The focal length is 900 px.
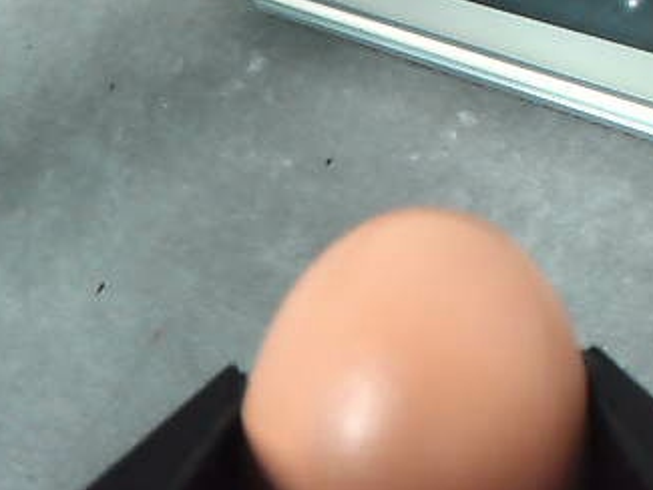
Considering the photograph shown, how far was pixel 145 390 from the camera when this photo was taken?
408 millimetres

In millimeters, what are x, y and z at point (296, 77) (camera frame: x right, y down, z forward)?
(-16, -86, 463)

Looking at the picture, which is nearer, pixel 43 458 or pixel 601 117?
pixel 601 117

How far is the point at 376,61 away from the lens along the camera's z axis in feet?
1.477

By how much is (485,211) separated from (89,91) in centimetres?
24.1

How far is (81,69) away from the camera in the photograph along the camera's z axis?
517 millimetres

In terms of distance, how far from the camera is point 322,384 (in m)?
0.100

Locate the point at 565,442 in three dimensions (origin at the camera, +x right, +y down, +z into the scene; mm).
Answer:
(26, 22, 100)

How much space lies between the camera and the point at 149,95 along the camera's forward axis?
1.610 feet

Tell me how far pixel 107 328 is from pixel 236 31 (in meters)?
0.174

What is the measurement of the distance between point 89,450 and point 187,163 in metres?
0.142

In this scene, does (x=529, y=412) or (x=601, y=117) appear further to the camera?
(x=601, y=117)

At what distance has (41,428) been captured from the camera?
41.7cm

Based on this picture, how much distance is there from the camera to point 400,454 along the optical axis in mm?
94

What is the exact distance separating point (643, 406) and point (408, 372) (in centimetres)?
2.9

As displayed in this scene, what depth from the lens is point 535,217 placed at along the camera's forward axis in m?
0.382

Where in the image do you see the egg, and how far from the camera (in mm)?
(412,422), 95 mm

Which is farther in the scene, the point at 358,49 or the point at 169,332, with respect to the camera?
the point at 358,49
